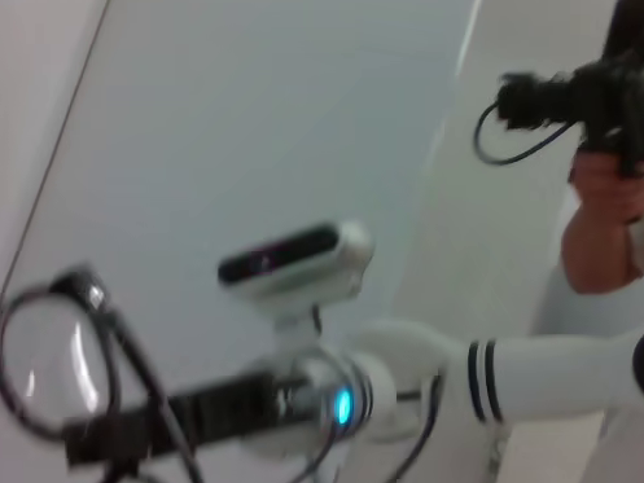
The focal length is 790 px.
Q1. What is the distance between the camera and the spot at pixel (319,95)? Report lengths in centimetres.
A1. Somewhere near 82.9 cm.

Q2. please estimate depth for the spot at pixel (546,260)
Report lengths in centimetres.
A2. It's 194.0 cm away.

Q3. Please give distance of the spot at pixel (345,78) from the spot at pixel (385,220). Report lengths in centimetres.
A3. That's roughly 15.6 cm.

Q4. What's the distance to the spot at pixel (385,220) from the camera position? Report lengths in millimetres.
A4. Approximately 820 mm.

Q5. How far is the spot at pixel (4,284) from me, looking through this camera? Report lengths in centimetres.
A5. The depth is 83.8 cm.

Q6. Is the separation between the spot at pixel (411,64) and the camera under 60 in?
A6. yes

